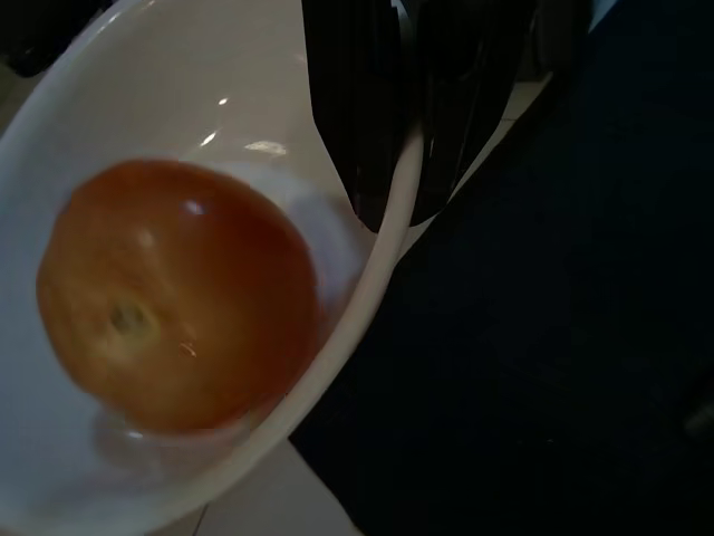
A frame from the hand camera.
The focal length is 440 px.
How far does the camera sit from the tomato located at (x=179, y=307) (centimeters)? Format: JSON
Answer: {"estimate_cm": 9.7}
Can you tell me which is farther away, point (x=225, y=218) or point (x=124, y=431)? Format: JSON
Answer: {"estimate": "point (x=124, y=431)"}
What distance separates point (x=192, y=45) from point (x=225, y=218) (centimeters)? Format: JSON
Answer: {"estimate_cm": 8.2}
Camera-wise, point (x=147, y=298) or point (x=258, y=139), which is closer? Format: JSON
Answer: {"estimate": "point (x=147, y=298)"}
Estimate the camera's range to point (x=71, y=327). In centimeters, please. Format: JSON
Answer: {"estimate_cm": 10.1}
Length of the straight line joining point (x=124, y=431) and the tomato located at (x=179, y=307) (centimeters)? Format: JSON
Answer: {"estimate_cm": 5.6}
What's the camera's distance to point (x=192, y=45) (centimeters)? Format: JSON
Answer: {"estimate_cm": 15.0}
Camera-to-point (x=204, y=137) range (centimeters)? Format: JSON
Answer: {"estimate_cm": 15.8}
